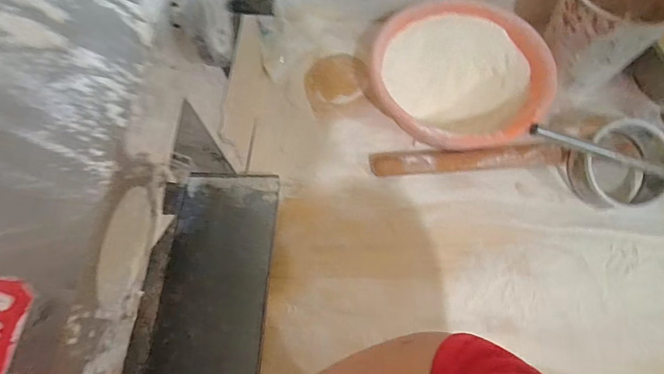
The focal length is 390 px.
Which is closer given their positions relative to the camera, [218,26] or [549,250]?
[218,26]

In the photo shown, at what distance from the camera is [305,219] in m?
0.589

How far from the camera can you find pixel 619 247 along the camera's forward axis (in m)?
0.521

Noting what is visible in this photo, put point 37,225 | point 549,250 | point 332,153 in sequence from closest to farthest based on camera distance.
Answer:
1. point 37,225
2. point 549,250
3. point 332,153

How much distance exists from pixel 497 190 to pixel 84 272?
20.81 inches

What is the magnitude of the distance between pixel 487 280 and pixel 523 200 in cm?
13.6

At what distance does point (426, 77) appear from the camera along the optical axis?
638 millimetres

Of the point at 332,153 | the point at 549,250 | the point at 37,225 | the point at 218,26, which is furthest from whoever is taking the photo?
the point at 332,153

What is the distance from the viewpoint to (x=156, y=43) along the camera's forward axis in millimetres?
368

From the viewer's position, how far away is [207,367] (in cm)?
52.4

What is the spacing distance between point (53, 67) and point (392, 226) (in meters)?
0.429

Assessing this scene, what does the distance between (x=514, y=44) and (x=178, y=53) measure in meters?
0.495

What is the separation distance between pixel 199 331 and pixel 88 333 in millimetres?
268

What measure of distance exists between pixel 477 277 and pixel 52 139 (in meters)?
0.508

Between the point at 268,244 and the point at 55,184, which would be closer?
the point at 55,184

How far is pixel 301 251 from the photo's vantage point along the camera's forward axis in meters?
0.567

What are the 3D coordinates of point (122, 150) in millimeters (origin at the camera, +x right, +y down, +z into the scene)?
(-167, -29, 321)

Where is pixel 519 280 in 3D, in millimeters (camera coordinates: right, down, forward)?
(266, 132, 532)

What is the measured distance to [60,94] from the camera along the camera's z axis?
28.5 cm

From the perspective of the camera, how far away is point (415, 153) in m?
0.600

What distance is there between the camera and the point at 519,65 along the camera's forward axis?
60.5 cm

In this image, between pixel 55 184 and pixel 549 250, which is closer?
pixel 55 184

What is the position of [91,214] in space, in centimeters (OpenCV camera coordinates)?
(-17.3, 2.0, 29.0)
